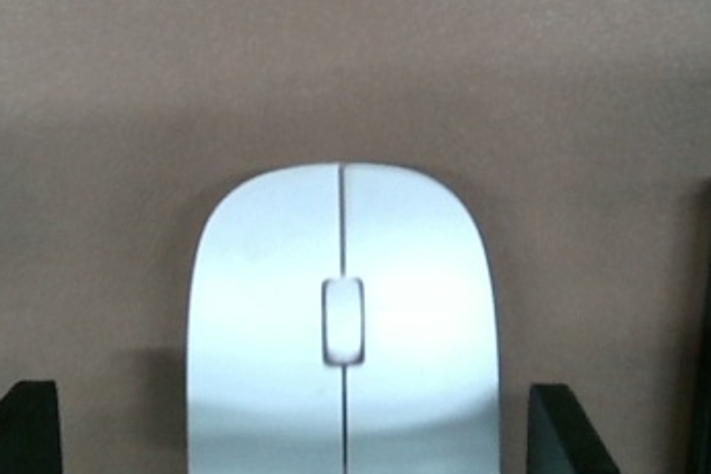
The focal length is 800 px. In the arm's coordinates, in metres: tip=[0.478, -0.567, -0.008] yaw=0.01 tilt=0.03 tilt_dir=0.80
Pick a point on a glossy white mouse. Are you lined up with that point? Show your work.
Glossy white mouse: pixel (345, 392)
Spot straight below the gripper: (294, 434)
Error right in the picture ~ 0.010 m
Error up in the picture ~ 0.020 m
Picture right, in the arm's axes = (cos(yaw), sin(yaw)) = (cos(0.01), sin(0.01)) = (1.000, 0.010)
Picture up, in the arm's axes = (-sin(yaw), cos(yaw)) = (-0.010, 1.000)
Move = error right * picture right + error up * picture up = 0.010 * (1.000, 0.010) + 0.020 * (-0.010, 1.000) = (0.010, 0.020) m
New position = tip + move = (0.478, -0.567) + (0.010, 0.020) = (0.488, -0.547) m
Distance to move = sqrt(0.010**2 + 0.020**2) = 0.022 m
Lined up (within 0.02 m)? 0.022 >= 0.02, so no
